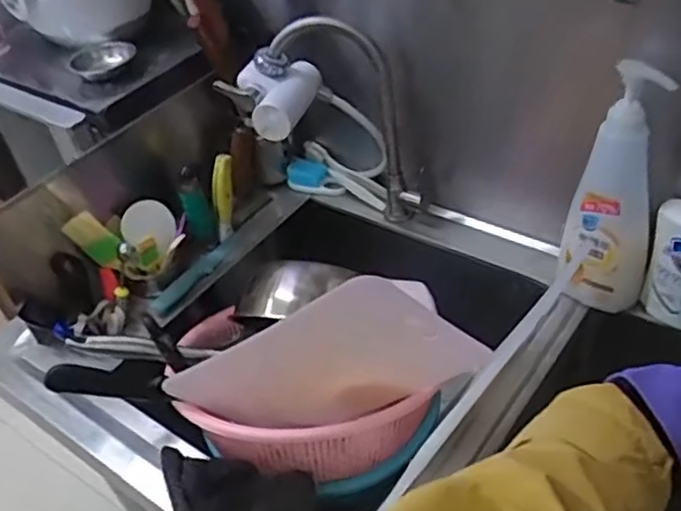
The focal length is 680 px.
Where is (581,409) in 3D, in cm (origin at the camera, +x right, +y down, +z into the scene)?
(14.3, 9.1, 40.0)

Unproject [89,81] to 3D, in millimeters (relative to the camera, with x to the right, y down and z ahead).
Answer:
(-378, -262, 1050)

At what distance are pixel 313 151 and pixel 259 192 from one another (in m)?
0.110

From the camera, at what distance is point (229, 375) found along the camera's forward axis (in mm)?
692

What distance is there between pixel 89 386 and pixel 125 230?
284mm

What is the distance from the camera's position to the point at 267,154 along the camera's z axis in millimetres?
1103

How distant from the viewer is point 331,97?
944 millimetres

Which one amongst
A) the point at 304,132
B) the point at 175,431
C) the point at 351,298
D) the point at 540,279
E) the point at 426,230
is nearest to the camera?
the point at 351,298

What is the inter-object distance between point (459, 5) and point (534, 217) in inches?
11.71

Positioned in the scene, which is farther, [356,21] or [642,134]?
[356,21]

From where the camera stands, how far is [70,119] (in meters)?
0.963

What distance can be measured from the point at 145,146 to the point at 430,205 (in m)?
0.443

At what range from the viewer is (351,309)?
604mm

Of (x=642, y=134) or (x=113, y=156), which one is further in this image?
(x=113, y=156)

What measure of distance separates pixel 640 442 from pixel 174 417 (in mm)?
523

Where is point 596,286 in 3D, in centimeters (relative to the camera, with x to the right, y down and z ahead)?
(29.6, 3.5, 78.4)

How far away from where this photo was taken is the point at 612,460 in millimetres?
365

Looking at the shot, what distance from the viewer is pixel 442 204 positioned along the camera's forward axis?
39.59 inches

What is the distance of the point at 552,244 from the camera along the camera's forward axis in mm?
908

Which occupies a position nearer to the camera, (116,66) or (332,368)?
(332,368)

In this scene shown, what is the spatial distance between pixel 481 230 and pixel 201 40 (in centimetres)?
46.2

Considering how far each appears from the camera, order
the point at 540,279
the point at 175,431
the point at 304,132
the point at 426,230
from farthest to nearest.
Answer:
1. the point at 304,132
2. the point at 426,230
3. the point at 540,279
4. the point at 175,431

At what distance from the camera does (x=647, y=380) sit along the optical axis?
429 millimetres
